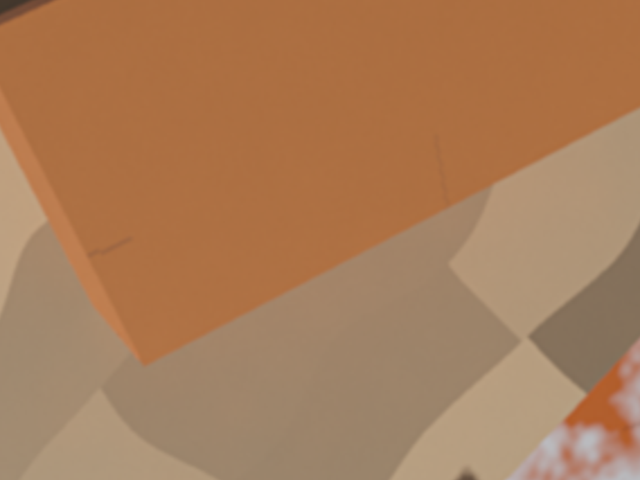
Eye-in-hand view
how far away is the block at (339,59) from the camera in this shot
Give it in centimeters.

16.6

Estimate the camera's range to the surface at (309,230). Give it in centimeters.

16.7

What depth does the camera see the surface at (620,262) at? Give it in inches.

8.8

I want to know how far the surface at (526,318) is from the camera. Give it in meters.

0.221

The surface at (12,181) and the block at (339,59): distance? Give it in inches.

2.1

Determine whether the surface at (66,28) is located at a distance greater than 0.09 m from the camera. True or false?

true

